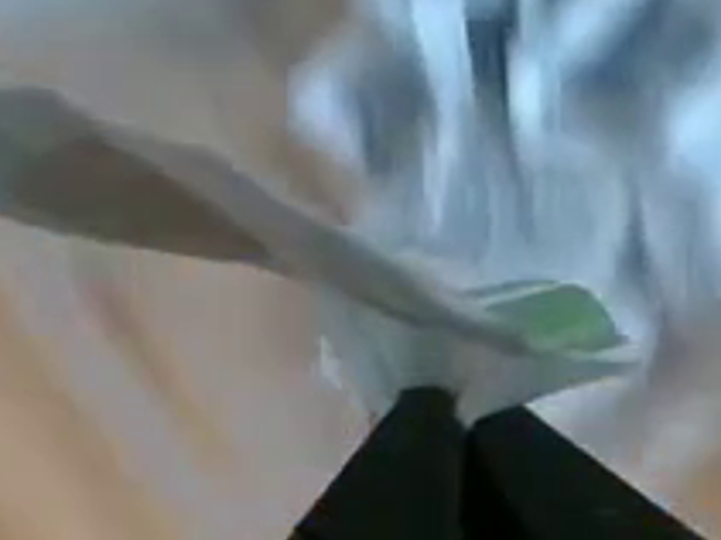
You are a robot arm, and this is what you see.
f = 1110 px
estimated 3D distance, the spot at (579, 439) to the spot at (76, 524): 0.139 m.
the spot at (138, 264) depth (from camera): 0.282 m.
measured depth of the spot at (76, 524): 0.293 m.
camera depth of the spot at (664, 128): 0.209 m.
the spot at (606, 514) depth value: 0.077 m.
